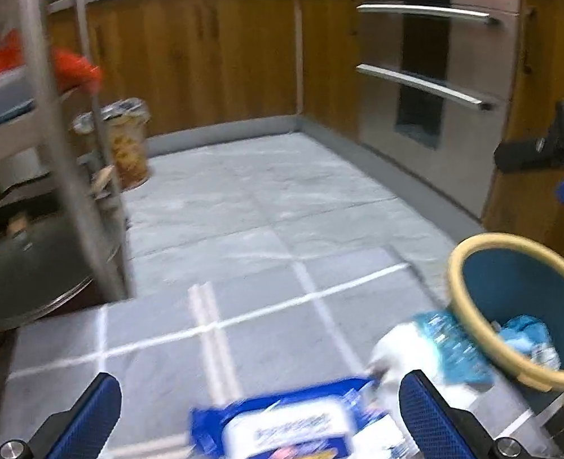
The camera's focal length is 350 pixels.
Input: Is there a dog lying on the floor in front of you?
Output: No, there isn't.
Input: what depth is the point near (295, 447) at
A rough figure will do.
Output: The camera is 217 mm from the point near (295, 447).
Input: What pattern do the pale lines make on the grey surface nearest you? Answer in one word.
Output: Grid
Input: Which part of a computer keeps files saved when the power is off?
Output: The storage drive
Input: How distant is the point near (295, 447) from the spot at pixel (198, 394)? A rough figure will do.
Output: About 111 mm, straight-line.
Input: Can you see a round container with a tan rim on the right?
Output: Yes, there is a round container with a tan rim on the right.
